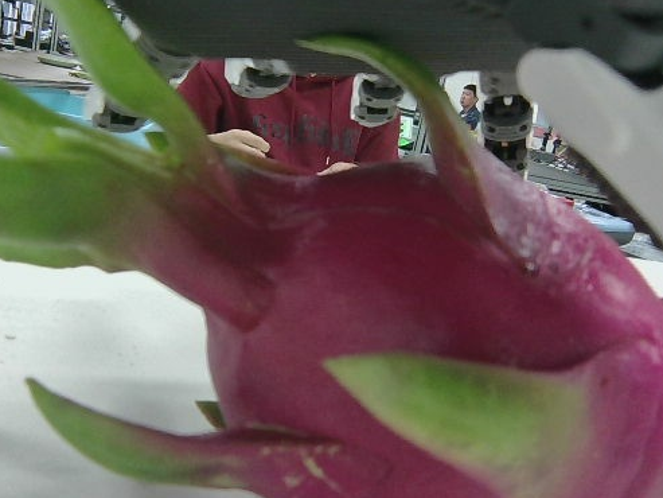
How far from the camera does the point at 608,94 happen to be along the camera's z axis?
78 millimetres

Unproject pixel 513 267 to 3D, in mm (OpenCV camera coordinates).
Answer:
(29, 3, 101)

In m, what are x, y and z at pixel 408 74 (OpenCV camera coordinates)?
(0.012, -0.028, 0.099)

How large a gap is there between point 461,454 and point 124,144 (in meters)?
0.068

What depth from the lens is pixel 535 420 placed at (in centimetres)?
9.4

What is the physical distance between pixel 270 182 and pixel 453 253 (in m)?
0.032

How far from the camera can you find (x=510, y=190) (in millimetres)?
103

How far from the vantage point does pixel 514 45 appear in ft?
0.323

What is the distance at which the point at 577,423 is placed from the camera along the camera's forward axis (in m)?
0.095

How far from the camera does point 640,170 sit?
0.263ft

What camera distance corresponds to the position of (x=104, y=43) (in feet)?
0.292

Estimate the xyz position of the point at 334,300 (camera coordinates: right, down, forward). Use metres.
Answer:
(0.000, 0.008, 0.098)

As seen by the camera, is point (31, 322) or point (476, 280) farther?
point (31, 322)

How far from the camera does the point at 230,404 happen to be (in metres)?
0.105

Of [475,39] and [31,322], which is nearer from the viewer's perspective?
[475,39]

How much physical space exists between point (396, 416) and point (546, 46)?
0.182ft

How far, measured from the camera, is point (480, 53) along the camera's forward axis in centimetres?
10.1

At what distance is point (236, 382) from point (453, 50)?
6.5 centimetres

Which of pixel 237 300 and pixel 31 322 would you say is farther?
pixel 31 322

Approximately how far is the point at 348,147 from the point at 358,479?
1324mm
